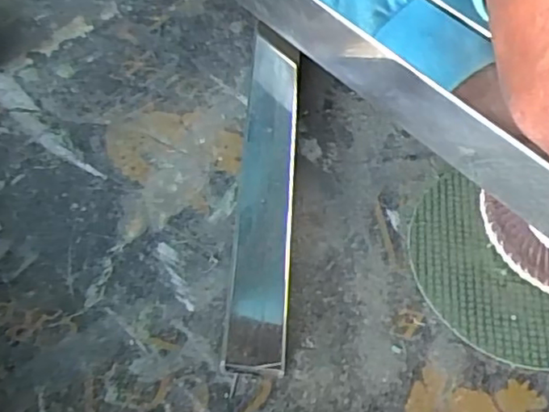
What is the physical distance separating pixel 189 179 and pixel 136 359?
9.1cm

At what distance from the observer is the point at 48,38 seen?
34.1 centimetres

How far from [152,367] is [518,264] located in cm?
16.9

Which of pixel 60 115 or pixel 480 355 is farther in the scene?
pixel 60 115

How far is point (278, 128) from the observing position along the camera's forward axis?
298 millimetres

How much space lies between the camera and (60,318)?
26.0 cm

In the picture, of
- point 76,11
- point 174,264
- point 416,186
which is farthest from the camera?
point 76,11

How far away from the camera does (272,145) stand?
29.4cm

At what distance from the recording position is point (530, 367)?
0.260 m

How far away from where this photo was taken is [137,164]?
0.302 m

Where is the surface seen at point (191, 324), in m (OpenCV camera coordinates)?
(-0.036, 0.051, 0.262)

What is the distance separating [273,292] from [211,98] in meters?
0.122

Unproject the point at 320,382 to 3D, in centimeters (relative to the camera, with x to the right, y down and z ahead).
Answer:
(1.9, 7.4, 25.4)

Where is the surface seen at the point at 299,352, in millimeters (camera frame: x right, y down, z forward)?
(10, 63, 259)

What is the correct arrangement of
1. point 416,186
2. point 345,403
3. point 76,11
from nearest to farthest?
point 345,403, point 416,186, point 76,11

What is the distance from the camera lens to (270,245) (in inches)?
10.55

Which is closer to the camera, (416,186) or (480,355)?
(480,355)

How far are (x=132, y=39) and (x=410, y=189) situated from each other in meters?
0.176

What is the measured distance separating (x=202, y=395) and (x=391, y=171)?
5.65 inches

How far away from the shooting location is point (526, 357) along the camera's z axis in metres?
0.261

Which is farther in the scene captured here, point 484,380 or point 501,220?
point 501,220

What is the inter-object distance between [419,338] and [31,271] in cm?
17.5

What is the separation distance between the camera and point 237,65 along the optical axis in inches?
13.31
